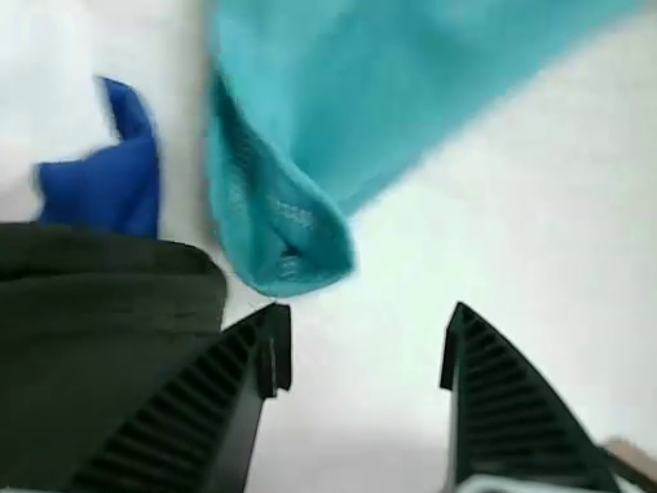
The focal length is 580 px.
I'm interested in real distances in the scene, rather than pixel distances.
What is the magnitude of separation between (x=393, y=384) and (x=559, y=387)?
0.06 metres

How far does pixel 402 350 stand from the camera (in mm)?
213

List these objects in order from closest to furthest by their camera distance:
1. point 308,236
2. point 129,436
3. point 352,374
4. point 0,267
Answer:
point 129,436, point 0,267, point 308,236, point 352,374

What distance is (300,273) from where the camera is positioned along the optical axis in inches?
7.22

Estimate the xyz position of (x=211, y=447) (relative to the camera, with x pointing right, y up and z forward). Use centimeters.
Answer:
(-1.8, -3.1, 9.0)

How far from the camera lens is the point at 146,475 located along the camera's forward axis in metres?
0.08

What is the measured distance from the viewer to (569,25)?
0.17 m

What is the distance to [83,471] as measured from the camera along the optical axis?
82 millimetres

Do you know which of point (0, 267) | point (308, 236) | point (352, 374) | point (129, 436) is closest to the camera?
point (129, 436)

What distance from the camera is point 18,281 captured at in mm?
146

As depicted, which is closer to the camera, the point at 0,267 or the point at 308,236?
the point at 0,267

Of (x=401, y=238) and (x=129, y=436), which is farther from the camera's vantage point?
(x=401, y=238)

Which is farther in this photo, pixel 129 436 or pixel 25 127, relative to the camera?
pixel 25 127

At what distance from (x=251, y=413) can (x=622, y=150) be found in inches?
5.69

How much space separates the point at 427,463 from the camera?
9.17 inches

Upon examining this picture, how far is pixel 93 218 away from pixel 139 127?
0.03m

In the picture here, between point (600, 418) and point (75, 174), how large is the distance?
0.20m

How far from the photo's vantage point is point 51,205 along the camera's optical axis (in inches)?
6.49

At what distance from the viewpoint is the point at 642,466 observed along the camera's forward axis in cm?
23.1

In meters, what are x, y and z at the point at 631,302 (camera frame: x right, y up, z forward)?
(0.105, -0.019, 0.205)

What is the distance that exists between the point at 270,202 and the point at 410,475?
0.423 ft

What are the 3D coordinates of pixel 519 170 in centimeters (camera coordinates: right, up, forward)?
(6.1, 2.4, 18.9)

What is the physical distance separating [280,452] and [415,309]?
80mm
